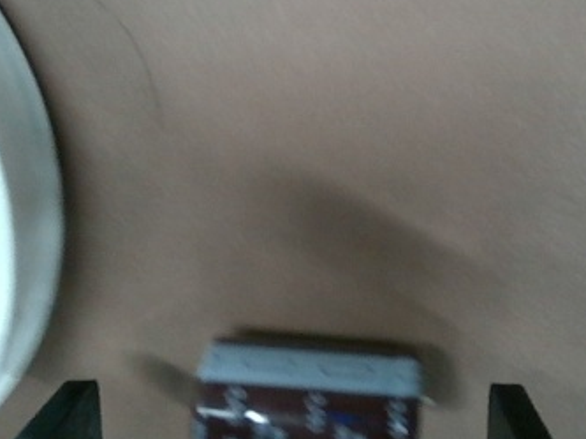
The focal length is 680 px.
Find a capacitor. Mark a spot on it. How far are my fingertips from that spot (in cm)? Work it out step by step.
Where the fingertips would meet: pixel (293, 422), depth ≈ 16.4 cm
Capacitor: pixel (317, 416), depth ≈ 13.9 cm
Forward = object depth − fingertip depth = 13.9 − 16.4 = -2.5 cm
Right of the fingertips ≈ 0.6 cm
Down from the fingertips ≈ -1.1 cm
Straight-line distance = √(forward² + right² + down²) = √((-2.5)² + 0.6² + (-1.1)²) = 2.8 cm
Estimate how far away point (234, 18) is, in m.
0.15
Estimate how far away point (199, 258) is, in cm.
15.8
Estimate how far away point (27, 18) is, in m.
0.15
